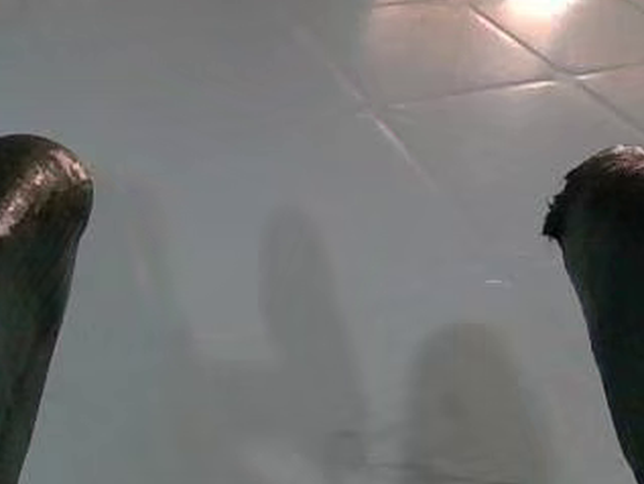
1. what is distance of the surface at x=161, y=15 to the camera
39.4 centimetres
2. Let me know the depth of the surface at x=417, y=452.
18.0 centimetres
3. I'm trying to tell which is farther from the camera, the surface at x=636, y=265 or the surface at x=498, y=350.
the surface at x=498, y=350
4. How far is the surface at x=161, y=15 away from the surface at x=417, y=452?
28.3 centimetres
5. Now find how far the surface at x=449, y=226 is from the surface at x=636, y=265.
16.7 centimetres
